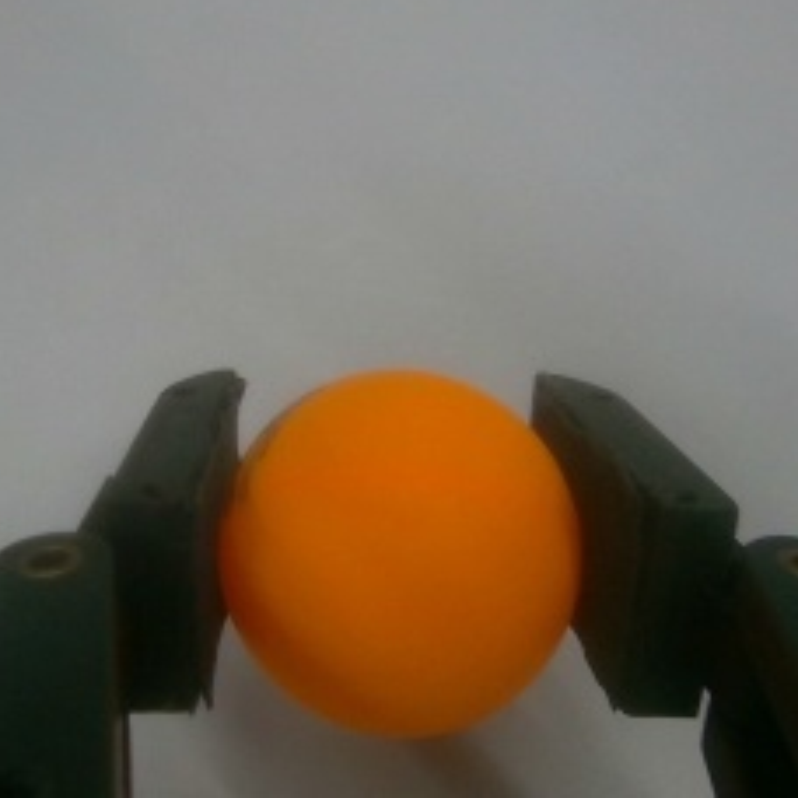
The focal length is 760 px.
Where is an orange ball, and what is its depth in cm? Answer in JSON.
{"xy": [400, 565], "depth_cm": 6.6}
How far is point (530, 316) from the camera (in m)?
0.16
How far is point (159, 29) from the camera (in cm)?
20.2
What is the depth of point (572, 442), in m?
0.08
